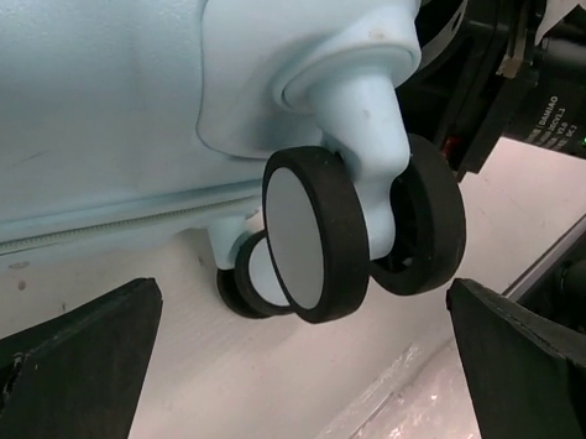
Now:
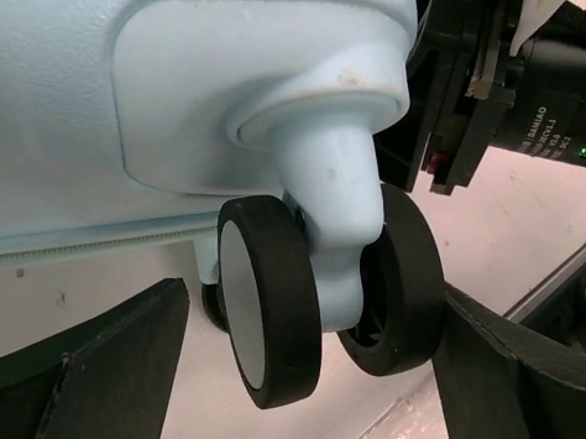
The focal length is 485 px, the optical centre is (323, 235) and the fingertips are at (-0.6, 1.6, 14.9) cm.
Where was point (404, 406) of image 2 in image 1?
[396, 399]
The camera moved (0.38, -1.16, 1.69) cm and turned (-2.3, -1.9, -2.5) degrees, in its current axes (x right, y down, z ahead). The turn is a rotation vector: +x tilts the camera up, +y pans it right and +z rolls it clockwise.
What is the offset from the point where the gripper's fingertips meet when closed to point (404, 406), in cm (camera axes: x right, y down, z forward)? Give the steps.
Same point in image 1: (396, 399)
Lens distortion: small
Without the rotation = (396, 399) rotated by (2.3, 1.9, 2.5) degrees = (405, 382)
Shift in y = 382 − 406 = -24 px
Pixels from centre = 382 − 235 = 147 px
Depth = (focal length × move down − pixels from centre × move ahead) / shift = (485 × (-1.16) − 147 × 1.69) / (-24) = (-562.6 − 248.43) / (-24) = -811.03 / (-24) = 33.8 cm
Right of the camera = (x − centre x) × depth / focal length = (404 − 323) × 33.8 / 485 = 5.6 cm
Down from the camera = (y − centre y) × depth / focal length = (406 − 235) × 33.8 / 485 = 11.9 cm
Offset = (right, down, depth) − fingertips = (5.6, 11.9, 33.8) − (-0.6, 1.6, 14.9) = (6.2, 10.3, 18.9) cm
Is that point where the fingertips would close? no
